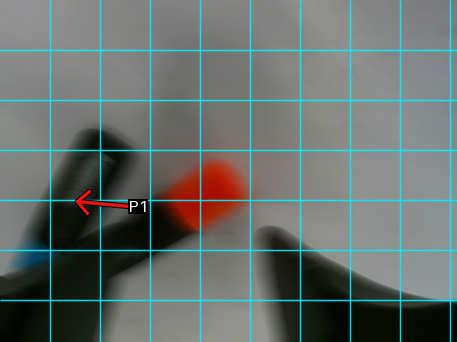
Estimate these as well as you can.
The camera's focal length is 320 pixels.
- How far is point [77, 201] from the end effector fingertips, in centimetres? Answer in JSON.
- {"result_cm": 6.2}
